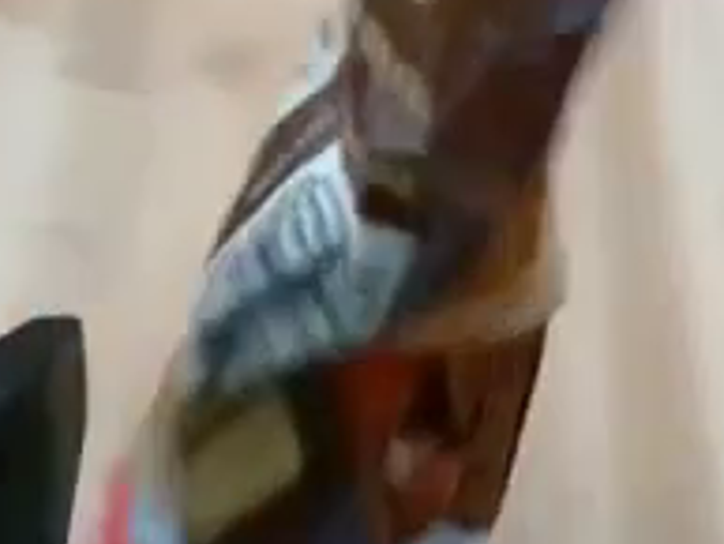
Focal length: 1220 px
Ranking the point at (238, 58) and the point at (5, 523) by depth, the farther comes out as the point at (238, 58).
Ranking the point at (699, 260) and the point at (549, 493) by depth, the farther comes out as the point at (699, 260).
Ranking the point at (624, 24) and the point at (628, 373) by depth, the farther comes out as the point at (624, 24).
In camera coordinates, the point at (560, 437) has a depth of 0.349 m.
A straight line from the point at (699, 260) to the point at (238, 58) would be 0.164 m long.
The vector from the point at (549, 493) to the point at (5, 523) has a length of 0.264 m.
